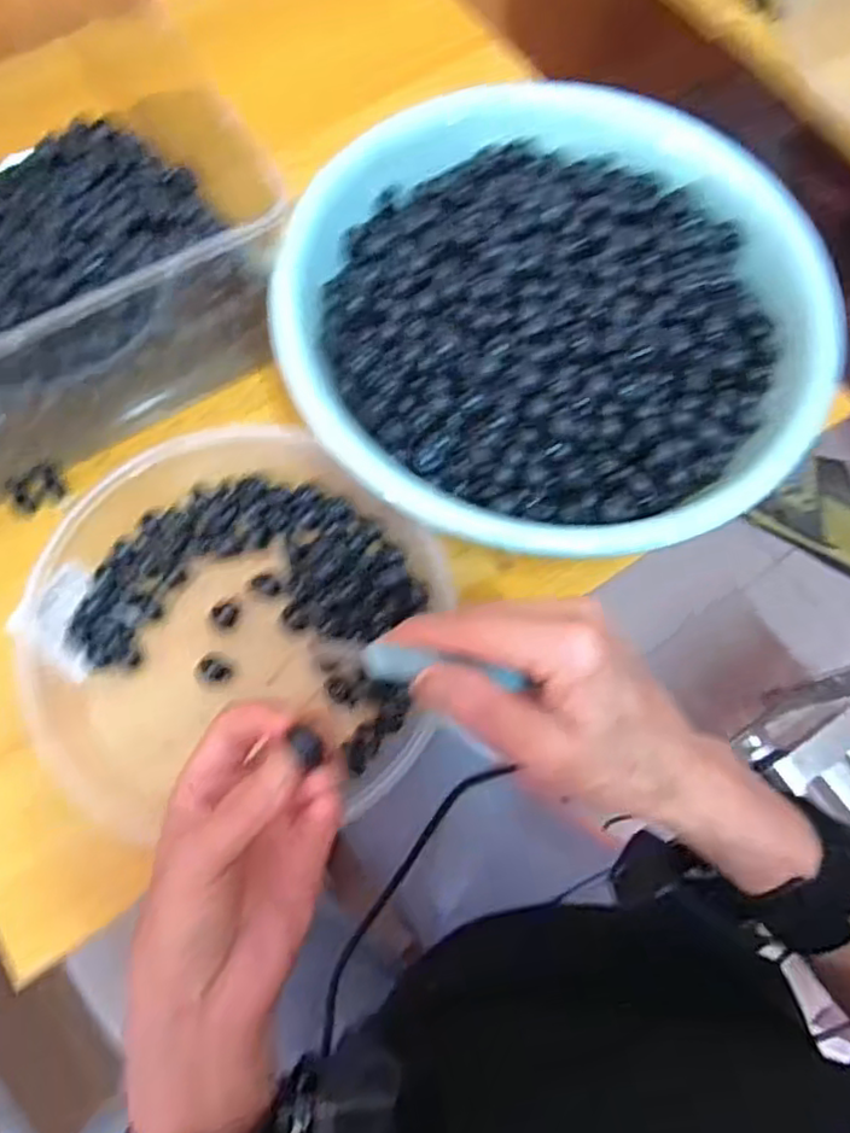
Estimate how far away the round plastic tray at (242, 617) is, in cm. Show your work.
Endpoints: (19, 601), (453, 601)
Real span ≈ 24.2 cm
Apparent span = 453 - 19 = 434 px
Focal length ≈ 770 px
Distance from the camera = focal length · real span / apparent span = 770 · 24.2 / 434 = 42.9 cm
